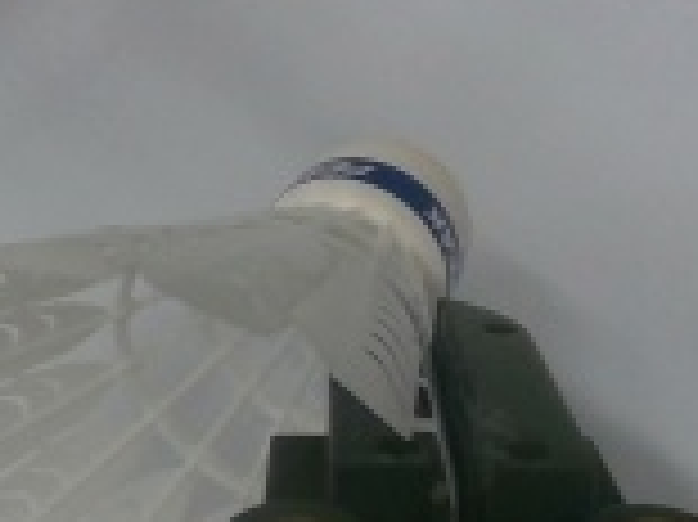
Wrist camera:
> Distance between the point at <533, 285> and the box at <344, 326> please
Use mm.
I don't see any box in this image.
